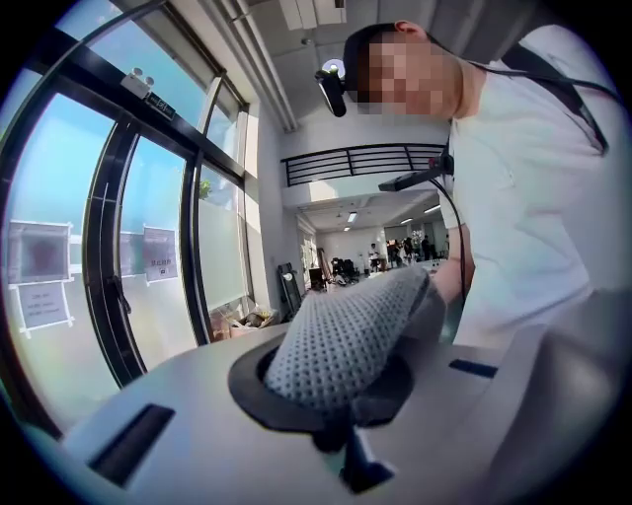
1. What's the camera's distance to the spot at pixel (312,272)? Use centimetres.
about 443.2 cm
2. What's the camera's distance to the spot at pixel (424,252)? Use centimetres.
about 492.9 cm
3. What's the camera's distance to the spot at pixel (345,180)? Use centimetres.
about 297.4 cm
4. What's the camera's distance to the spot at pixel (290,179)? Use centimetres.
about 327.9 cm
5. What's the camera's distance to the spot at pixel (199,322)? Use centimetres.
about 112.6 cm
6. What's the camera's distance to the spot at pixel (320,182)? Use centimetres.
about 304.4 cm
